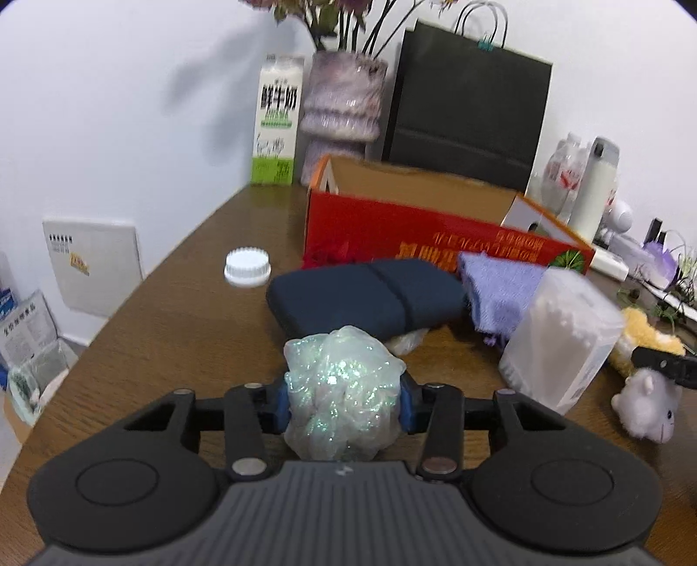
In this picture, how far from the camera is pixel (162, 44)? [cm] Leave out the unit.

46.6

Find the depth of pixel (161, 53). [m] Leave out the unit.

0.478

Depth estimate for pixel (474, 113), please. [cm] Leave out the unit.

45.4

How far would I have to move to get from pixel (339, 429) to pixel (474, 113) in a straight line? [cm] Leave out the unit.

53.5

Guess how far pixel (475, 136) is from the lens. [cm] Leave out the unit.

47.2

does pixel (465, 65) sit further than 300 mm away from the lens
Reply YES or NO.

YES

